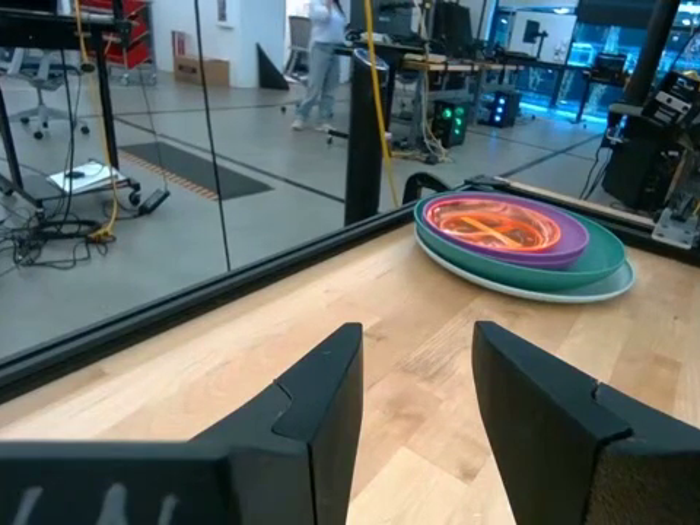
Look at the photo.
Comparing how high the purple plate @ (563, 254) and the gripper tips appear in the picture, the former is higher.
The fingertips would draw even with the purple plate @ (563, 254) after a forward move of 37.7 cm.
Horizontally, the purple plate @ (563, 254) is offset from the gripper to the right.
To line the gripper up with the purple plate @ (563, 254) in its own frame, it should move 19.1 cm right and 10.2 cm down.
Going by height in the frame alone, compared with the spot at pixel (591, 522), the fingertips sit higher.
